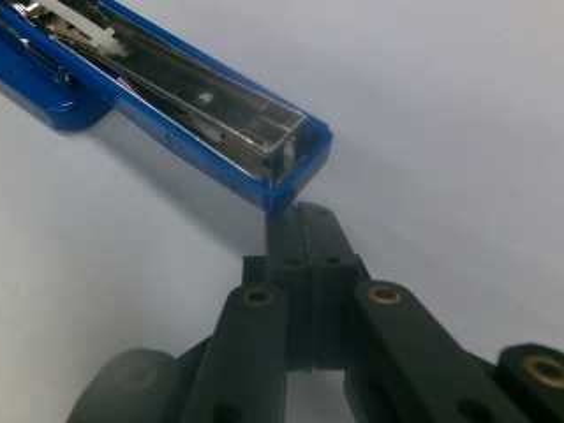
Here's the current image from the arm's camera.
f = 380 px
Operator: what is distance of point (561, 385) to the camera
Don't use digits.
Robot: five centimetres
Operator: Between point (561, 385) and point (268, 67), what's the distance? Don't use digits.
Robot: thirteen centimetres
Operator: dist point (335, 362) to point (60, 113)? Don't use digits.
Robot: twelve centimetres
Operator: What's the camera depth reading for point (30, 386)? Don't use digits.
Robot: ten centimetres
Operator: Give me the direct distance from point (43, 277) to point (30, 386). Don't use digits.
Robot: three centimetres
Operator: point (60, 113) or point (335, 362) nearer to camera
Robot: point (335, 362)
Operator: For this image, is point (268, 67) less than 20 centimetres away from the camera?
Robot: yes
